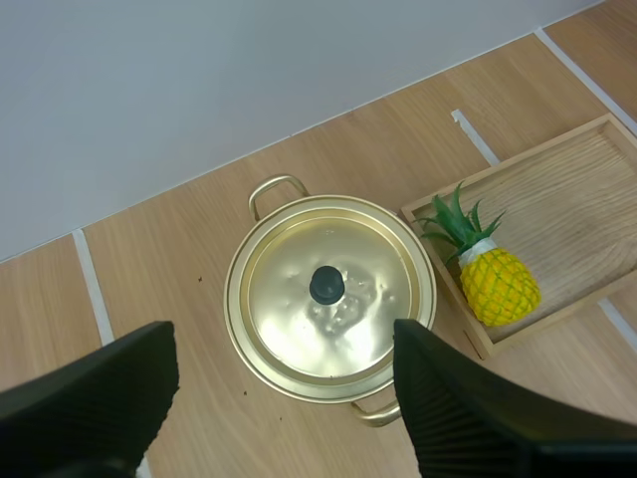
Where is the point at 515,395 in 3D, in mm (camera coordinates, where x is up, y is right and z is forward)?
(-28, 33, 68)

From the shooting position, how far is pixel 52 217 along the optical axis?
1.292ft

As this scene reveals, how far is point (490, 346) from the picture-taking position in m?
0.34

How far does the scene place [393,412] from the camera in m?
0.26

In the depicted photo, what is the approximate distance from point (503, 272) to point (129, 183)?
37.1 centimetres

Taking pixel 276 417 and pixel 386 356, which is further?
pixel 276 417

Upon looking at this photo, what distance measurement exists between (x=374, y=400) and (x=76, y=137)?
34.3cm

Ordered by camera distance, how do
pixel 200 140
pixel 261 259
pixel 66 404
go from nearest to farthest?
pixel 66 404
pixel 261 259
pixel 200 140

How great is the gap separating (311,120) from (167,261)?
0.23m

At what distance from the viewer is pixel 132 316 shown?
1.277 feet

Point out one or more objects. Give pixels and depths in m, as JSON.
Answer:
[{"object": "black knob", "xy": [326, 284], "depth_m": 0.289}, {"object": "tray", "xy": [587, 169], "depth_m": 0.411}, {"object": "pineapple", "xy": [497, 284], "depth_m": 0.316}]

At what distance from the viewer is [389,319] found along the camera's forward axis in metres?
0.30

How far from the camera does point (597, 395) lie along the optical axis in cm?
33.7

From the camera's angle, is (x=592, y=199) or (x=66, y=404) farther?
(x=592, y=199)

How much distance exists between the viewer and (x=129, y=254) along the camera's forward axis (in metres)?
0.41

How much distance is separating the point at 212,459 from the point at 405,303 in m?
0.22

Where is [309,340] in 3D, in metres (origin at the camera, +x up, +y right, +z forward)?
(-0.079, -0.013, 0.301)

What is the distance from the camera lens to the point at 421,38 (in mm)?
410
